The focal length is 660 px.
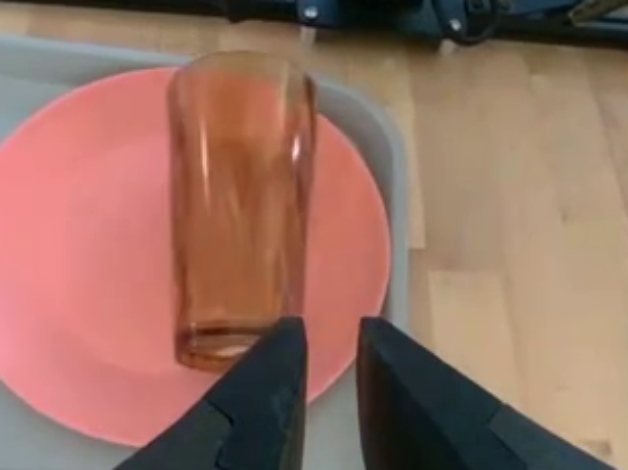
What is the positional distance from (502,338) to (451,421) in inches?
13.73

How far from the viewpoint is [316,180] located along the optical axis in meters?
0.421

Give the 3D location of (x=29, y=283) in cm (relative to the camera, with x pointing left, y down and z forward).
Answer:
(16.0, 2.7, 36.2)

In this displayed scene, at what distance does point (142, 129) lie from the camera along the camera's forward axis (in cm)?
41.9

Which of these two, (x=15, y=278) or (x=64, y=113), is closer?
(x=15, y=278)

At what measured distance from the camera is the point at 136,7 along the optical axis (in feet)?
1.613

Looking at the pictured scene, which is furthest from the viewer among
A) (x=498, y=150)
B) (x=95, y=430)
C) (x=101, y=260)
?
(x=498, y=150)

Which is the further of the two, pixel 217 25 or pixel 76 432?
pixel 217 25

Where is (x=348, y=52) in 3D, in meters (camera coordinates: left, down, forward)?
(-0.025, -0.139, 0.505)

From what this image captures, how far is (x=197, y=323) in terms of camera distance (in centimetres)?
33.1

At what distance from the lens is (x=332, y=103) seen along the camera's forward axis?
1.502ft

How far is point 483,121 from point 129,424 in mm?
322

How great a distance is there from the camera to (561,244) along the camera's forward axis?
44.3 centimetres

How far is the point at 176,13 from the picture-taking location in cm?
49.7

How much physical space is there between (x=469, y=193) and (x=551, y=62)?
0.503 feet

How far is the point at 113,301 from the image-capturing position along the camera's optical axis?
368 millimetres

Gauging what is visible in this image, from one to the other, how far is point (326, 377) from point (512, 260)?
154 millimetres

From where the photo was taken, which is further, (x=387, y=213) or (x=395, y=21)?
(x=395, y=21)

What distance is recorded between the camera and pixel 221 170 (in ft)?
1.119

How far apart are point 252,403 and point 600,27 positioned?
1.787ft

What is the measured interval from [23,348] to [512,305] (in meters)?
0.286

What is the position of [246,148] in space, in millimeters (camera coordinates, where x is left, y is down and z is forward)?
(36, -45, 344)

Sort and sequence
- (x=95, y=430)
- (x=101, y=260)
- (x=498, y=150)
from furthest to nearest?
(x=498, y=150), (x=101, y=260), (x=95, y=430)
